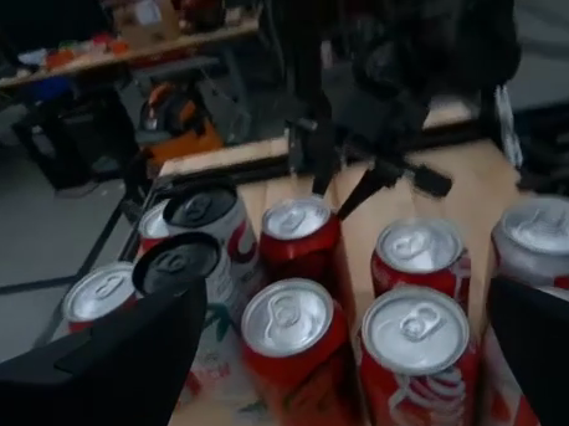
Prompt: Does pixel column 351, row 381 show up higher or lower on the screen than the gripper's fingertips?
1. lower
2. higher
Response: 1

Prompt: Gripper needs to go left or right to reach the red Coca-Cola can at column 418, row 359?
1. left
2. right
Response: 2

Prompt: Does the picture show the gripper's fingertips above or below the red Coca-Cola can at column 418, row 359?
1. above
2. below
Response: 1

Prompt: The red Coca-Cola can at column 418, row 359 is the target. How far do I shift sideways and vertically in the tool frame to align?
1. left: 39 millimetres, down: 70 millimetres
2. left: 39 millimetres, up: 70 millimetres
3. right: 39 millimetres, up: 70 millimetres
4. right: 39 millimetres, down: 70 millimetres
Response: 4

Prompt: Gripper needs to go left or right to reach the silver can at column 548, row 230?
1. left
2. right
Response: 2

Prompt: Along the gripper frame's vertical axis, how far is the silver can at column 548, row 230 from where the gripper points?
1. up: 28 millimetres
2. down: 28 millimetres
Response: 2

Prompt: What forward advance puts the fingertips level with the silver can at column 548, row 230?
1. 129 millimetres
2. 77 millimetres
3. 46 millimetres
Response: 1

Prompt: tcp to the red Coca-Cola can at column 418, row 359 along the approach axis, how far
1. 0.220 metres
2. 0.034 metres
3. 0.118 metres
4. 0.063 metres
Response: 4

